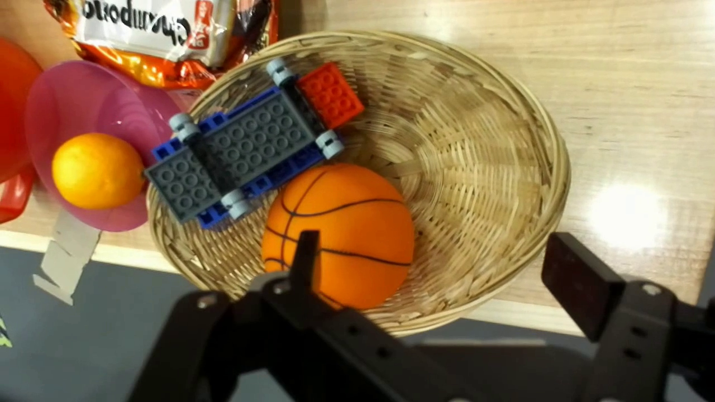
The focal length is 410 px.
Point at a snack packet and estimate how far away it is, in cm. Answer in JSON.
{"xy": [175, 42], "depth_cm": 24.7}
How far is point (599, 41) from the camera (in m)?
0.219
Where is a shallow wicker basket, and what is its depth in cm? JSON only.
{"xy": [453, 133], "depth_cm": 23.7}
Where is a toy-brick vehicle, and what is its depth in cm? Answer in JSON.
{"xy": [234, 155], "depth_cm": 20.8}
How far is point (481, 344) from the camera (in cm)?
9.5
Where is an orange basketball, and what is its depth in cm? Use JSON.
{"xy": [341, 201], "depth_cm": 20.5}
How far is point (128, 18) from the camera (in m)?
0.247
